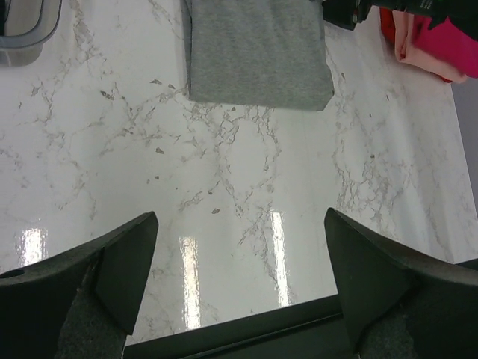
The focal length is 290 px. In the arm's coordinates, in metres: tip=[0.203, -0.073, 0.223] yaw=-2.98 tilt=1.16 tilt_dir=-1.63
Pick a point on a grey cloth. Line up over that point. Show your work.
Grey cloth: at (256, 51)
Spot straight below the gripper: (155, 234)
Offset right in the picture ~ 0.113 m
Offset up in the picture ~ 0.252 m
Picture right, in the arm's axes = (cos(yaw), sin(yaw)) = (cos(-2.98), sin(-2.98)) = (-0.987, -0.161)
Picture up, in the arm's axes = (-sin(yaw), cos(yaw)) = (0.161, -0.987)
Move = offset right * picture right + offset up * picture up = 0.113 * (-0.987, -0.161) + 0.252 * (0.161, -0.987) = (-0.071, -0.267) m
Target = tip + move = (0.203, -0.073) + (-0.071, -0.267) = (0.132, -0.340) m
Length of the move = sqrt((-0.071)**2 + (-0.267)**2) = 0.276 m
Lined up already (within 0.02 m)? 0.276 >= 0.02, so no
